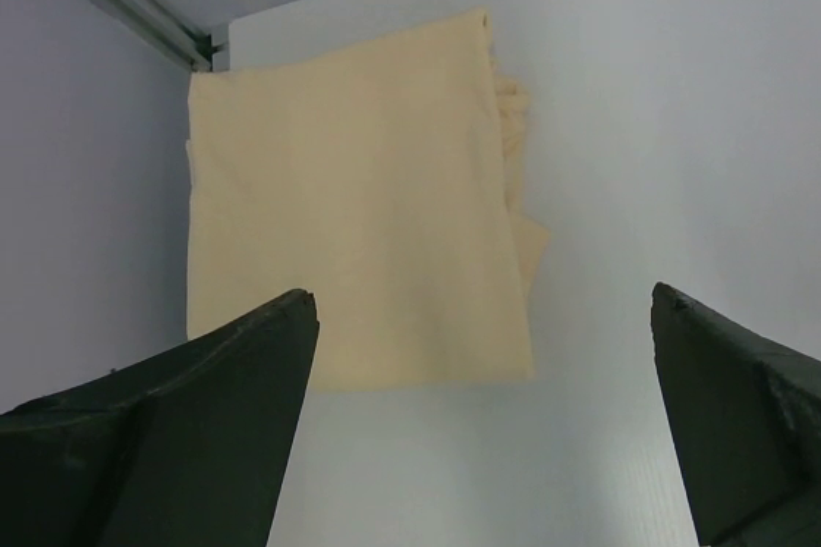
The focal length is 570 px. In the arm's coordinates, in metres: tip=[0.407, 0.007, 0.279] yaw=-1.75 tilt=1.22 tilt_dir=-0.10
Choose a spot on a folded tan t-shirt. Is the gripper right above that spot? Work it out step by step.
Folded tan t-shirt: at (352, 228)
Spot straight below the gripper: (565, 380)
Offset right in the image ~ -0.137 m
Offset up in the image ~ 0.100 m
Image right, in the arm's axes = (cos(yaw), sin(yaw)) = (cos(-1.75), sin(-1.75)) = (-0.178, -0.984)
Image up, in the arm's axes = (-sin(yaw), cos(yaw)) = (0.984, -0.178)
Move = offset right * image right + offset up * image up = -0.137 * (-0.178, -0.984) + 0.100 * (0.984, -0.178) = (0.123, 0.117) m
New position = tip + move = (0.407, 0.007) + (0.123, 0.117) = (0.530, 0.124) m
Distance to move = sqrt(0.123**2 + 0.117**2) = 0.170 m
Lined up (within 0.02 m)? 0.170 >= 0.02, so no
